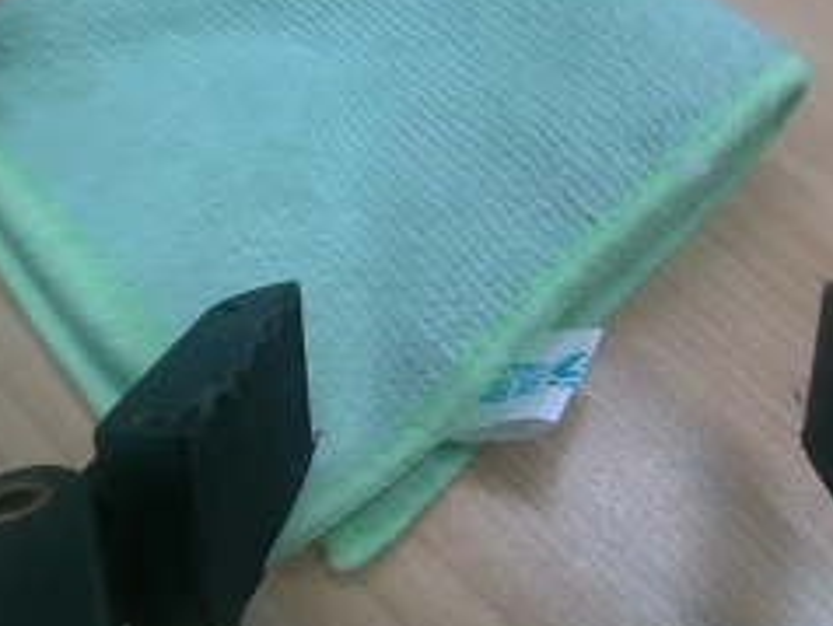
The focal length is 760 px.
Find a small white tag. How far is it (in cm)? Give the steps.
Pixel: (523, 403)
Opposite edges: (494, 438), (587, 329)
Apparent size = √((587 − 494)² + (438 − 329)²) = 143 px
True size ≈ 2.0 cm
Distance = focal length × true size ÷ apparent size = 760 × 2.0 ÷ 143 = 10.6 cm
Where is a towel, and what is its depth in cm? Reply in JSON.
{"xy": [348, 82], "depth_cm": 14.0}
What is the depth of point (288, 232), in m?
0.123
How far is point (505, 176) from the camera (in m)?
0.129
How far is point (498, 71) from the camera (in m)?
0.136
